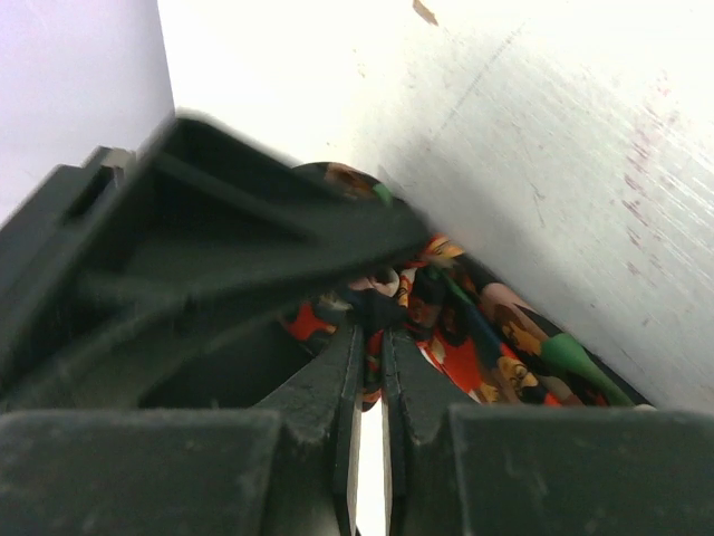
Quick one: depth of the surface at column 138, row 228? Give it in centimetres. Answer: Approximately 11.8 cm.
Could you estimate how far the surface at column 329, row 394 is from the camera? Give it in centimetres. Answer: Approximately 8.6 cm.
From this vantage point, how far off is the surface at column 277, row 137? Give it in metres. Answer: Approximately 0.273 m.
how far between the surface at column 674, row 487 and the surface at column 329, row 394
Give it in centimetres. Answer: Approximately 6.2 cm.
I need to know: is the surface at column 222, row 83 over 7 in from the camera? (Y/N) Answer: Y.
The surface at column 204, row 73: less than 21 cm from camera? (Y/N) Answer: N.
